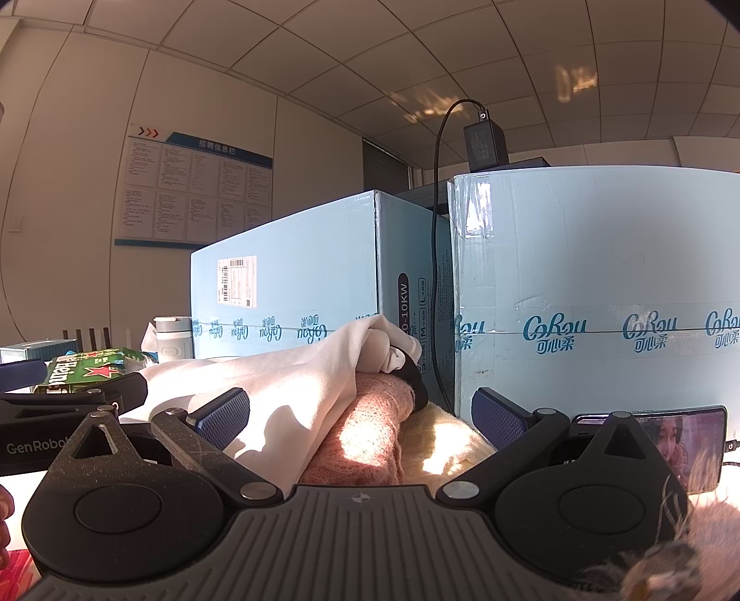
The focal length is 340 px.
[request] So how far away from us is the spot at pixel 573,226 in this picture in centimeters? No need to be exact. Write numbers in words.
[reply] Twenty-four centimetres
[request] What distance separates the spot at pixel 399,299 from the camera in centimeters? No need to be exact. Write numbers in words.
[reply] Thirty-five centimetres
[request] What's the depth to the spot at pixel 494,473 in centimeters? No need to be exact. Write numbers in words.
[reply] Six centimetres
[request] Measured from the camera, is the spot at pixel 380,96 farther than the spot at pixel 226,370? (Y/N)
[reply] Y
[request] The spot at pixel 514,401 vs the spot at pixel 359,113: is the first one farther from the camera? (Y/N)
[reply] N
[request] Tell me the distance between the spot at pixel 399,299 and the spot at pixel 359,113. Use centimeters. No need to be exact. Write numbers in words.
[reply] Three hundred twenty-two centimetres
